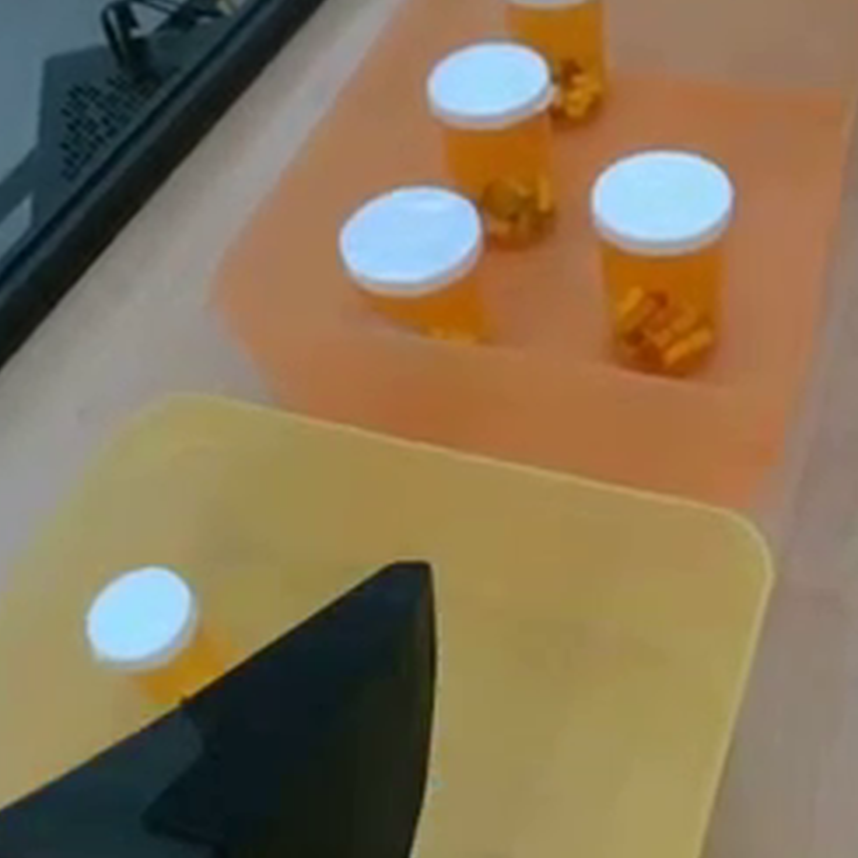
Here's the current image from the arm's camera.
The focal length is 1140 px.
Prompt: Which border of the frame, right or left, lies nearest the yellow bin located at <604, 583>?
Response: Right

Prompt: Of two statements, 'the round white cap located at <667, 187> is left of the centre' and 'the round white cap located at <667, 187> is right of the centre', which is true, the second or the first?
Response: The second

